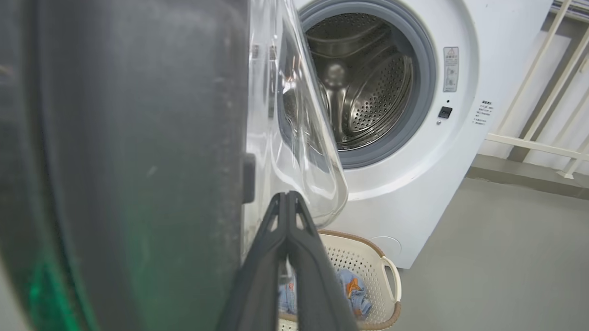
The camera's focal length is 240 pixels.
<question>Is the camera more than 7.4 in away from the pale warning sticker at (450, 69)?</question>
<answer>Yep</answer>
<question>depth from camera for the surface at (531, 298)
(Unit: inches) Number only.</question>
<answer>25.7</answer>
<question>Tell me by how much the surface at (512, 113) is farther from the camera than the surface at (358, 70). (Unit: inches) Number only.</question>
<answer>30.5</answer>
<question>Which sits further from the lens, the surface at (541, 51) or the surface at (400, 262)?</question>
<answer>surface at (541, 51)</answer>
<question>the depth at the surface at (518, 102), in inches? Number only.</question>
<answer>47.9</answer>
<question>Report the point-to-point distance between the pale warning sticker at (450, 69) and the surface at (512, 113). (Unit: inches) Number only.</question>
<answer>47.3</answer>
